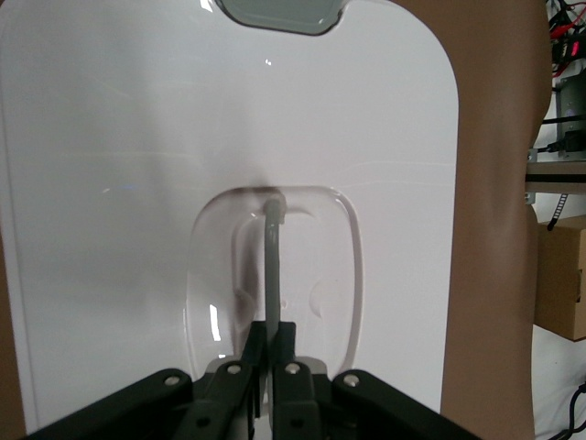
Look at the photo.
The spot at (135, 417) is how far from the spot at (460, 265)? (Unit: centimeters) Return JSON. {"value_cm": 46.5}
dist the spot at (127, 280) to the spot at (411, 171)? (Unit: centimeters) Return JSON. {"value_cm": 17.9}
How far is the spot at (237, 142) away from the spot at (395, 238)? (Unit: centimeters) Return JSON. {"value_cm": 11.6}
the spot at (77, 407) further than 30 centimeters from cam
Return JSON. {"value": false}
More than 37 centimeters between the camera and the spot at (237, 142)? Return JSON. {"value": false}
